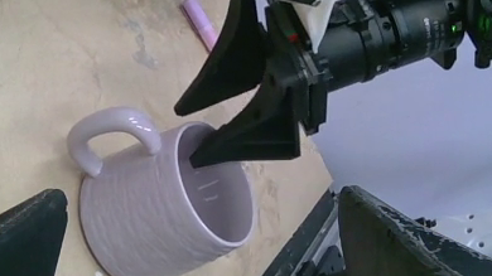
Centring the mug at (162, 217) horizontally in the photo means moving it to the right.
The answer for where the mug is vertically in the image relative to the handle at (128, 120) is down.
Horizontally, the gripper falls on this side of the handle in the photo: right
